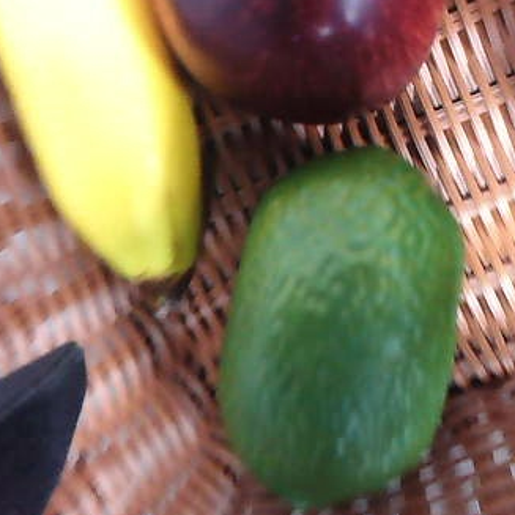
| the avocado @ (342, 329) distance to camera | 141 millimetres |
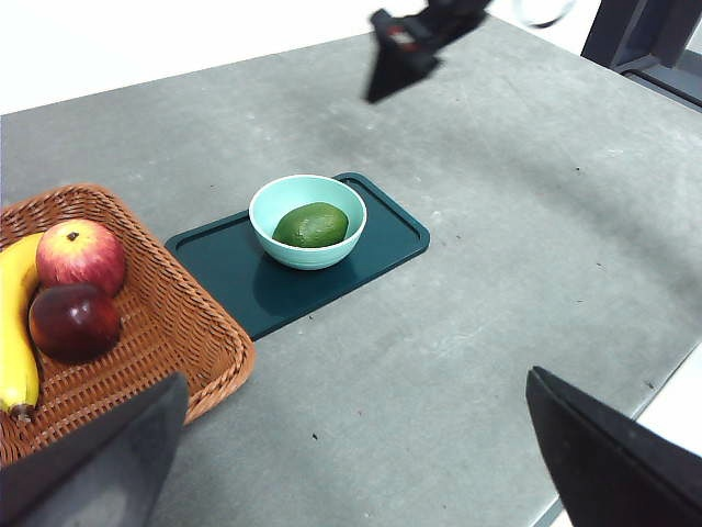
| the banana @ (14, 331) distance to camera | 392 millimetres |
